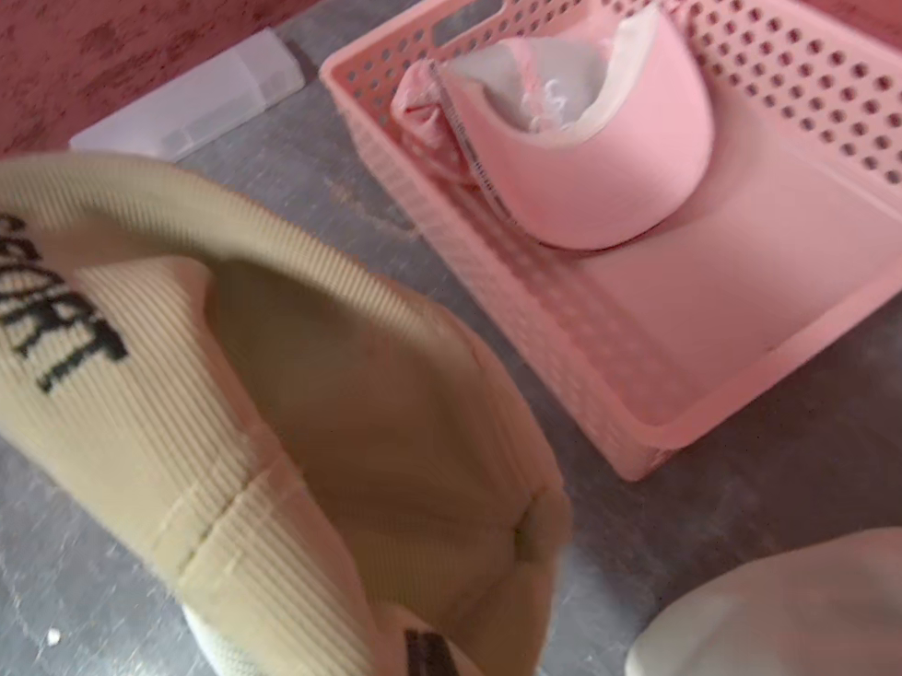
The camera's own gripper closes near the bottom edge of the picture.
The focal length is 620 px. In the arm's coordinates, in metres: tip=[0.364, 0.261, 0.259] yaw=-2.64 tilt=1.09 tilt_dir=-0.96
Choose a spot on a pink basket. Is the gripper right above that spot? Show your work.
Pink basket: pixel (867, 160)
Where the gripper would land: (389, 673)
Error right in the image ~ 0.257 m
Error up in the image ~ 0.284 m
Image right, in the arm's axes = (cos(yaw), sin(yaw)) = (cos(-2.64), sin(-2.64)) = (-0.877, -0.481)
Image up, in the arm's axes = (-sin(yaw), cos(yaw)) = (0.481, -0.877)
Move = error right * image right + error up * image up = 0.257 * (-0.877, -0.481) + 0.284 * (0.481, -0.877) = (-0.089, -0.373) m
New position = tip + move = (0.364, 0.261) + (-0.089, -0.373) = (0.275, -0.112) m
Length of the move = sqrt((-0.089)**2 + (-0.373)**2) = 0.383 m
Lined up (within 0.02 m)? 0.383 >= 0.02, so no
